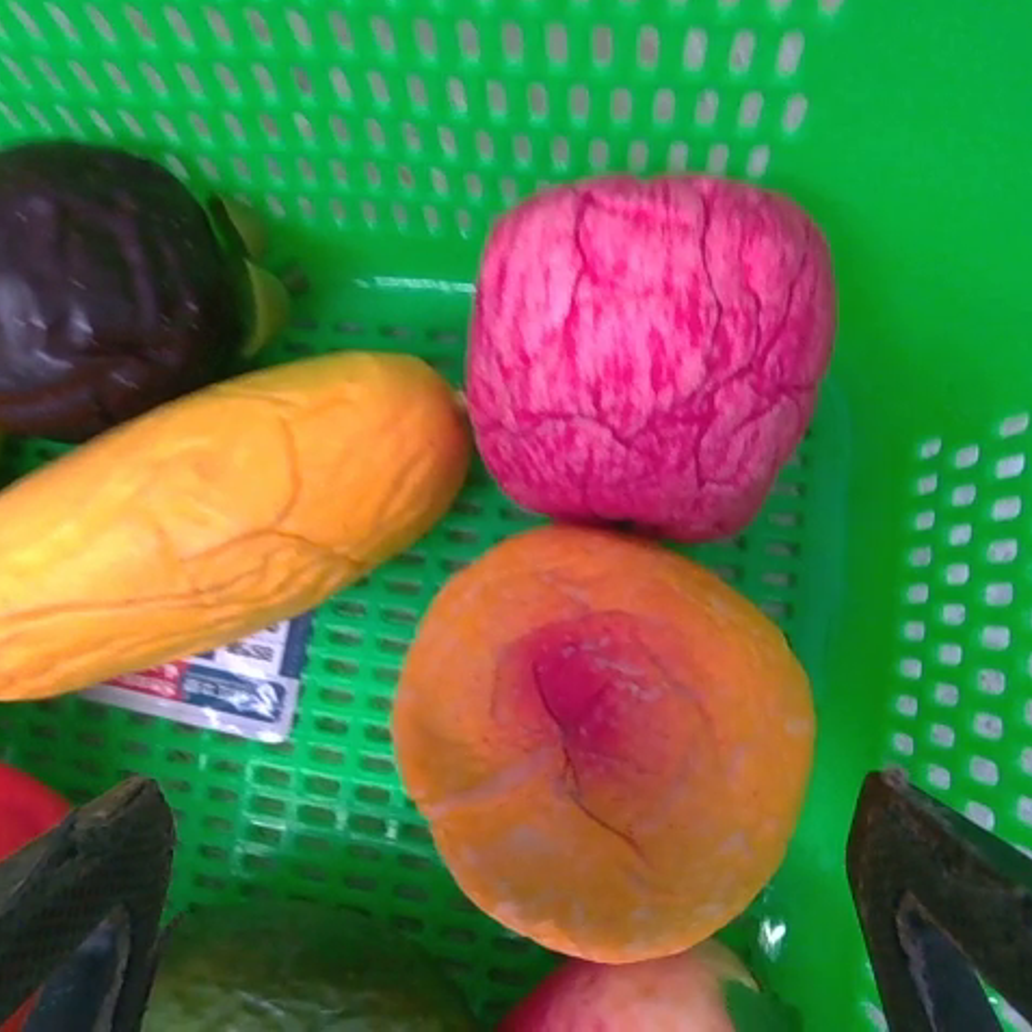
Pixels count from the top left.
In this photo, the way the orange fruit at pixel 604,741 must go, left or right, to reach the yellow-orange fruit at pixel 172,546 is left.
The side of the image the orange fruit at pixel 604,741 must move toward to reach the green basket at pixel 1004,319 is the right.
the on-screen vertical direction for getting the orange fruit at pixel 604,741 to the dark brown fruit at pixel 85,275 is up
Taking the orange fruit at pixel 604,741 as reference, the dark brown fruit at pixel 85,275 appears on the left side in the photo.
